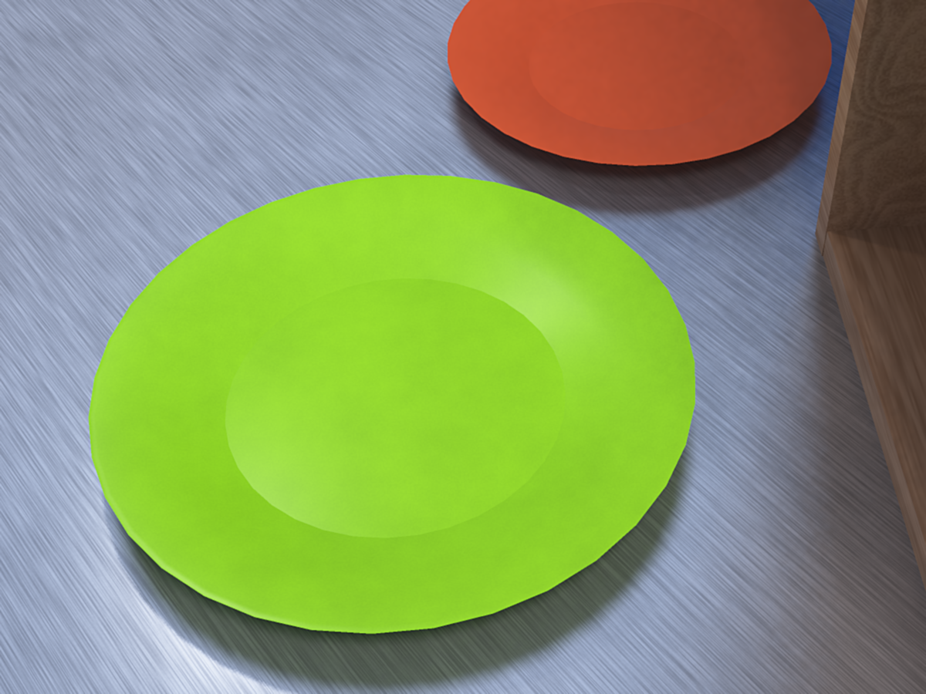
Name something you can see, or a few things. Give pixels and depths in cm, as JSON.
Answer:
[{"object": "plate", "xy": [392, 403], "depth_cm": 60.3}]

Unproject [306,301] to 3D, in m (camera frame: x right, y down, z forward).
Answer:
(-0.073, -0.021, 0.649)

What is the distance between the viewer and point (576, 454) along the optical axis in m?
0.57

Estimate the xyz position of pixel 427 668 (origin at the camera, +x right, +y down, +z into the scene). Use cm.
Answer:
(-1.3, 12.0, 51.9)

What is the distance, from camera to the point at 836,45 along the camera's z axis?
2.517 ft

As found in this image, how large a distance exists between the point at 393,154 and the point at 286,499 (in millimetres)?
227

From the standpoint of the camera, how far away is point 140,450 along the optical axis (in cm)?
57.8

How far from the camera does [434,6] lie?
2.677 feet

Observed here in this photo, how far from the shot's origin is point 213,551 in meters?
0.54

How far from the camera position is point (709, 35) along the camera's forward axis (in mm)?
774

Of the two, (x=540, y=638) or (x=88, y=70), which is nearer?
(x=540, y=638)

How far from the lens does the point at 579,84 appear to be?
750 mm

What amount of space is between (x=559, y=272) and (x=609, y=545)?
0.16m

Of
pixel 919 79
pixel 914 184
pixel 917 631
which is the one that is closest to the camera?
pixel 917 631

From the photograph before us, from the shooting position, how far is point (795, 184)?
2.267 feet

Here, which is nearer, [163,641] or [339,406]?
[163,641]

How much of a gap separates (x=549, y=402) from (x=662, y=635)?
120 millimetres

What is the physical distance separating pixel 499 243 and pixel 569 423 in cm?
11.0
